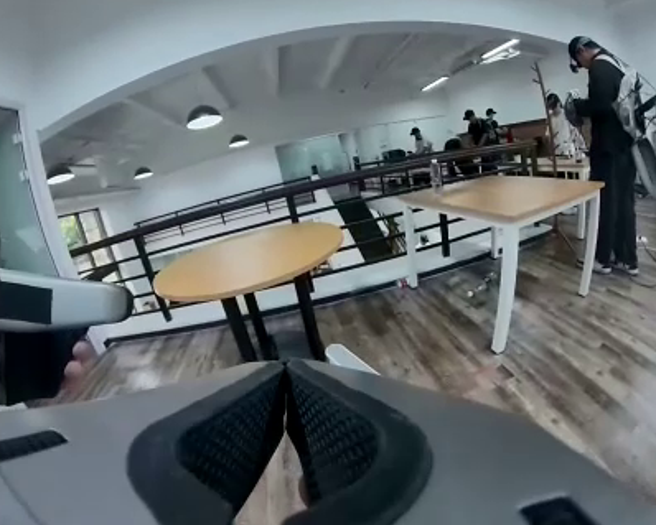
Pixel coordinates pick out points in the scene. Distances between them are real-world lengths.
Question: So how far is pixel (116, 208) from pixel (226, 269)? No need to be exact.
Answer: 8.0 meters.

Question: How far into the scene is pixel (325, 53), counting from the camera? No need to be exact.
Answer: 4.1 meters.

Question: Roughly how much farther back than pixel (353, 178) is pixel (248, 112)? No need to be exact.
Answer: 4.0 meters.

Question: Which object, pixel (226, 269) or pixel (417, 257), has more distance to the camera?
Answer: Pixel (417, 257).

